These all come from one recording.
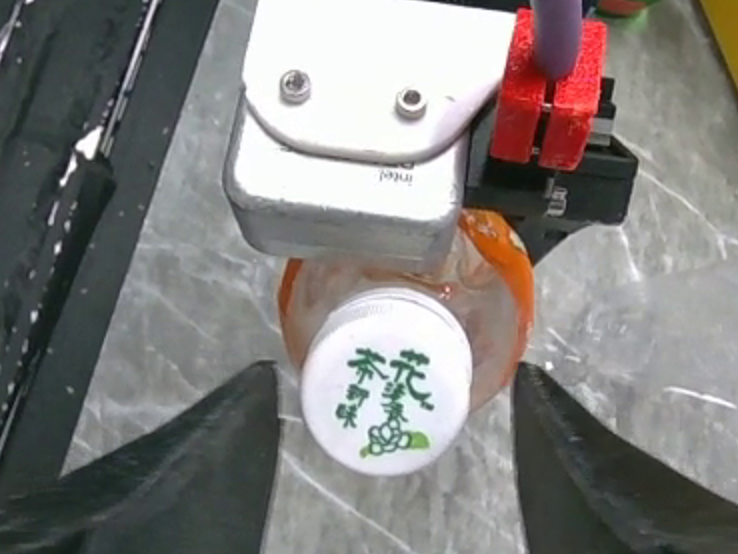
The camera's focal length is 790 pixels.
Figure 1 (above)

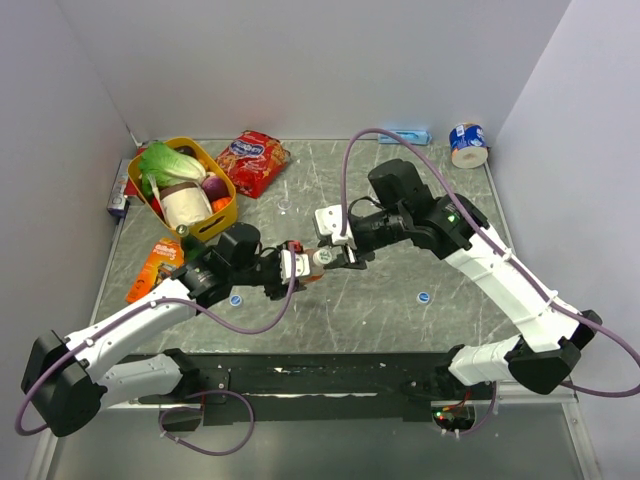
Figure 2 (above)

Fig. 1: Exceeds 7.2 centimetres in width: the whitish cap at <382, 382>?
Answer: No
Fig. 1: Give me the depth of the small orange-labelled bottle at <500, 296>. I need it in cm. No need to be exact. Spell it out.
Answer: Eighteen centimetres
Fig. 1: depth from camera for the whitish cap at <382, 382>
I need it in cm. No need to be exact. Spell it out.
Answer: Fourteen centimetres
